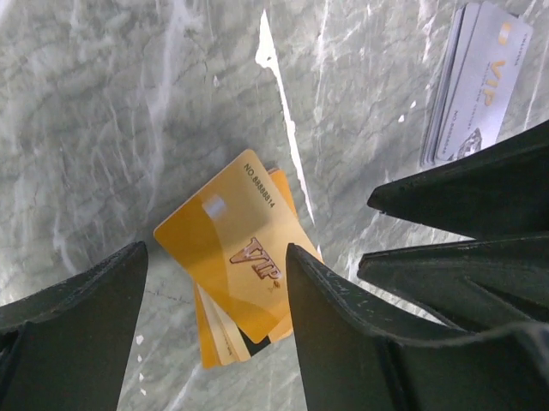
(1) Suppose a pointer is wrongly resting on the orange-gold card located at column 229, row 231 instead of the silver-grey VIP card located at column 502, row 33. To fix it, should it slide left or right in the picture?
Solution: right
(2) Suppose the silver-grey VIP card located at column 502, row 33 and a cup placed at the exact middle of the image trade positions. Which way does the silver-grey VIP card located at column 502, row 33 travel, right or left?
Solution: left
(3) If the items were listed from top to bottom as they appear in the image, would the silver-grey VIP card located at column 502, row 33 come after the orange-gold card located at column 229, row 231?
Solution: no
